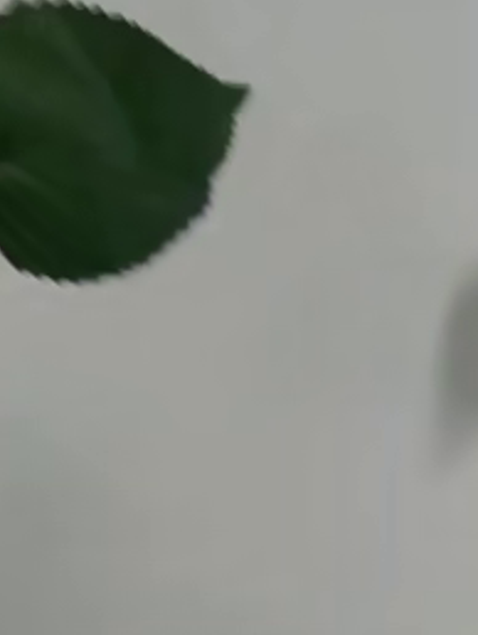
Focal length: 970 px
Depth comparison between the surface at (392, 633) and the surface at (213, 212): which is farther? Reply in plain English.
That would be the surface at (213, 212).
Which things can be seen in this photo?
The photo shows part of a leaf, a plain pale grey surface, and a blurry darker grey shape at the right edge.
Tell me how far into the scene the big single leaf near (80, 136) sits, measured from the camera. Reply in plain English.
0.326 m.
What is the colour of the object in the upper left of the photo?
Dark green
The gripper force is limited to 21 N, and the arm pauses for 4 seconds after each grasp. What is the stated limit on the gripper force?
The gripper force is limited to 21 N.
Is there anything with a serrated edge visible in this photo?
Yes, an object with a serrated edge is visible.
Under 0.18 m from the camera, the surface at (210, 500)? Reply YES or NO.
NO.
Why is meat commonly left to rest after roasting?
Resting allows the juices to redistribute, so that the meat stays moist when it is carved.
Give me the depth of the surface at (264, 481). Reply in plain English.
About 0.302 m.
